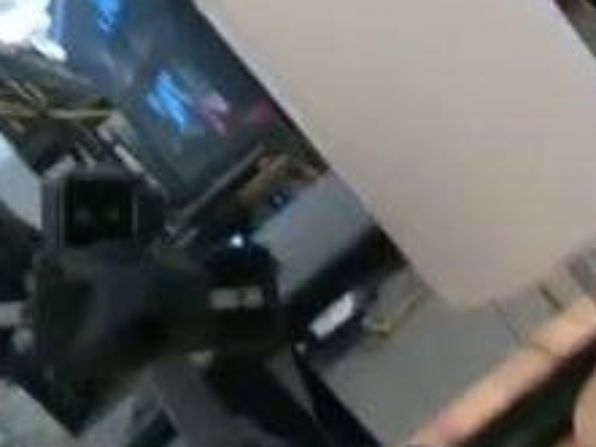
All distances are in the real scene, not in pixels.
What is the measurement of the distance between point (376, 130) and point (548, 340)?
409 millimetres

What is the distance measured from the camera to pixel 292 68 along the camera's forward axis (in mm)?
500

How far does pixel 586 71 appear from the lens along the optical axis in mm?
508

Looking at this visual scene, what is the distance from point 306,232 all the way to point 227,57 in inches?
11.78

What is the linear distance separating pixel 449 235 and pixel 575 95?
0.100 metres

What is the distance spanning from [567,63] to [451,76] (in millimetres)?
68

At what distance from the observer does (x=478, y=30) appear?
0.481 metres

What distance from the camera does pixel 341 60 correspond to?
1.603 ft

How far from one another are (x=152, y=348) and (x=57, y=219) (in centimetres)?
9.4

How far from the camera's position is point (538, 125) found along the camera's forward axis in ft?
1.601

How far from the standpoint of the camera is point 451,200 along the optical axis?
49.8 centimetres

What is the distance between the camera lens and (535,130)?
0.488 m

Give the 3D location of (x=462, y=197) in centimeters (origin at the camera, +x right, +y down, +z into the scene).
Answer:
(9.0, -1.3, 49.6)

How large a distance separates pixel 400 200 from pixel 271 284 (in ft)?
0.290

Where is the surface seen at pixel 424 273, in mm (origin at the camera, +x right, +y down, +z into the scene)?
(76, 31, 542)

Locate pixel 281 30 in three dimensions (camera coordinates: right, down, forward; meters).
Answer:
(-0.010, -0.102, 0.488)

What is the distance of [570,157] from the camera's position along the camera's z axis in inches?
19.35

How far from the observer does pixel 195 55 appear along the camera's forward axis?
112.0 centimetres
